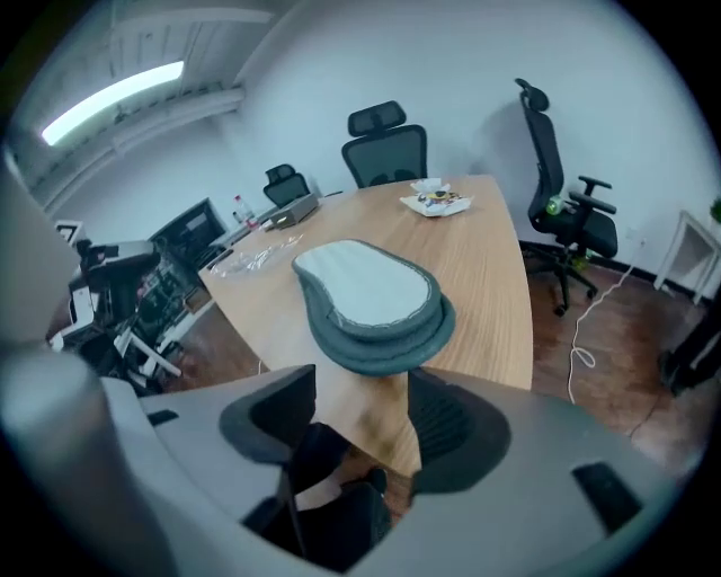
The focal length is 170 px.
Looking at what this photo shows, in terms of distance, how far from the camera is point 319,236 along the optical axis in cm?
42.1

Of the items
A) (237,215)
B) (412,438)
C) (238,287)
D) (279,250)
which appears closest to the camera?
(412,438)

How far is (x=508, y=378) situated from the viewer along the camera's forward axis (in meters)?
0.095

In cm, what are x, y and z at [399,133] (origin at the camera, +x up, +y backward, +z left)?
(92.3, -81.4, -23.2)

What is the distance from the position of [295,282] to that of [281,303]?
0.050m

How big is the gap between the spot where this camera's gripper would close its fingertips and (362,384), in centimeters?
3.9

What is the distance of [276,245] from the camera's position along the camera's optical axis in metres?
0.500

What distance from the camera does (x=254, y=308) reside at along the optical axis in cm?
26.5

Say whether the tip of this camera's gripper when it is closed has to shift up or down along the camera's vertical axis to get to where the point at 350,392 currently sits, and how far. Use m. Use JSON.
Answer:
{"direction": "down", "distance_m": 0.034}

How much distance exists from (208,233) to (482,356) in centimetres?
339.7

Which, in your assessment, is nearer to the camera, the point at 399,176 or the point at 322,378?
the point at 322,378

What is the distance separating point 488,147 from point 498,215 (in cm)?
122.2

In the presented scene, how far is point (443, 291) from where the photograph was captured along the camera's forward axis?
17.6cm

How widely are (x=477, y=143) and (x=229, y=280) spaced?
162.8 cm

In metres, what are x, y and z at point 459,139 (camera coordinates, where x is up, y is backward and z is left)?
(1.072, -0.908, -0.711)

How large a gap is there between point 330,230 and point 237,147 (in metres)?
3.002

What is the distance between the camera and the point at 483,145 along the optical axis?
85.0 centimetres

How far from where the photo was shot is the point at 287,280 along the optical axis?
299mm

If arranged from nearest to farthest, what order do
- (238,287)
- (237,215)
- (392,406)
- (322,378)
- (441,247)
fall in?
1. (392,406)
2. (322,378)
3. (441,247)
4. (238,287)
5. (237,215)

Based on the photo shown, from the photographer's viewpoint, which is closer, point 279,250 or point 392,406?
point 392,406

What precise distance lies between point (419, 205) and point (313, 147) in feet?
6.265

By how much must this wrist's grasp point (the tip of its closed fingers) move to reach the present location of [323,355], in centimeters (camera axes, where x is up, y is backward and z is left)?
(-1.5, -5.5, 2.9)

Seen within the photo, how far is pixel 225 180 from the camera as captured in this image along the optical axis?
199.9 cm

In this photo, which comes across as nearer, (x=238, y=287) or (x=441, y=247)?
(x=441, y=247)

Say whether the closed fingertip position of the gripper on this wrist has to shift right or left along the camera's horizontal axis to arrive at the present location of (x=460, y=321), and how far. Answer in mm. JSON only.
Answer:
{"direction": "right", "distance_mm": 98}

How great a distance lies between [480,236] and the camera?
227 mm

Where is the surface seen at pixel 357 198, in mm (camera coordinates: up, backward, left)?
(353, -641, 12)
